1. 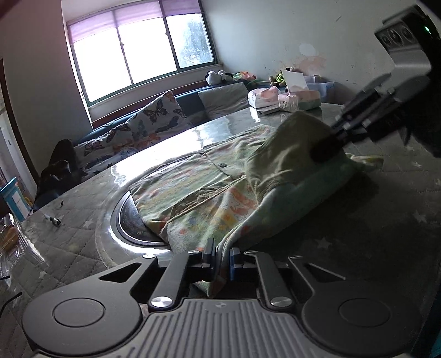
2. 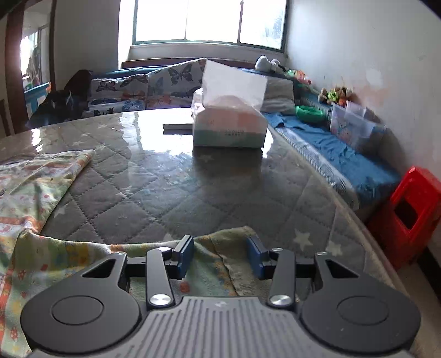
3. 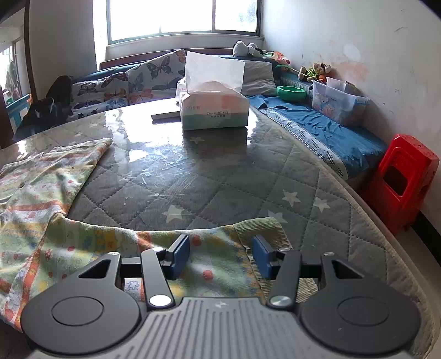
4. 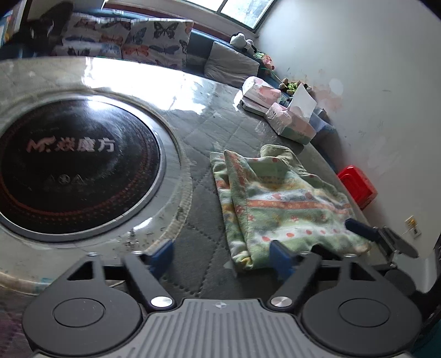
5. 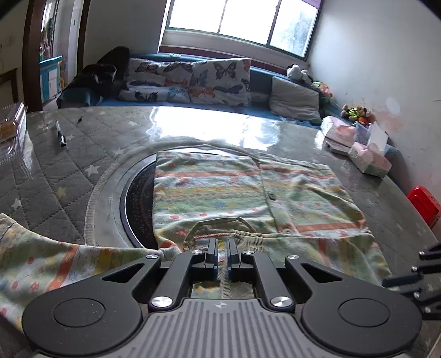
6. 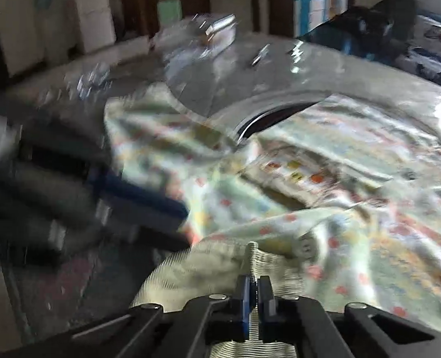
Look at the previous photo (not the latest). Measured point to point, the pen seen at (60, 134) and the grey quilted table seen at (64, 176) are 0.14 m apart.
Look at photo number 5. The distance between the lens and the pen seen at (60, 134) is 0.30 m.
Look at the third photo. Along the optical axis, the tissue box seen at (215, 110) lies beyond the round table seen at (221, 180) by 0.09 m.
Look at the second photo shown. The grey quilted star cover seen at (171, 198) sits 0.23 m from the camera.
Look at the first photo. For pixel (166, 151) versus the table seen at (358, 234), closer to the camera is the table seen at (358, 234).
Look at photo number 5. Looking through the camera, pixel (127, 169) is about 0.28 m away.
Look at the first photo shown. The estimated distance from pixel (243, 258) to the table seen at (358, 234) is 0.14 m.
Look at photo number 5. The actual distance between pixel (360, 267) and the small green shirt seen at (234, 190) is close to 0.21 m.
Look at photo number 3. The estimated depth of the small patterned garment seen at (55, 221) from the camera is 0.16 m.
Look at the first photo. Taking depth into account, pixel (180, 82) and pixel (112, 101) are 1.00 m apart.
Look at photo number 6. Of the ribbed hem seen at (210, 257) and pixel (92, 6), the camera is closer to the ribbed hem seen at (210, 257).
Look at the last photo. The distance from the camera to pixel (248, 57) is 0.60 m.
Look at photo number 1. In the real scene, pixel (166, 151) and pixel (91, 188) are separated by 0.23 m, point to point.
